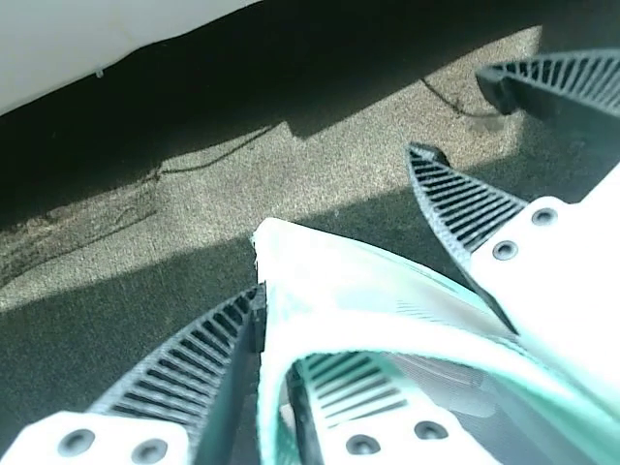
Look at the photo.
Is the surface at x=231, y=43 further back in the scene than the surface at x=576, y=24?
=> Yep
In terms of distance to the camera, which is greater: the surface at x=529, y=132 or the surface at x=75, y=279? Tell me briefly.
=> My answer is the surface at x=75, y=279.
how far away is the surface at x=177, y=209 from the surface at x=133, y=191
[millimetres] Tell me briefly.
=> My estimate is 48 mm.
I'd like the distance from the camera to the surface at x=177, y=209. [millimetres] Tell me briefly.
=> It's 376 mm away.
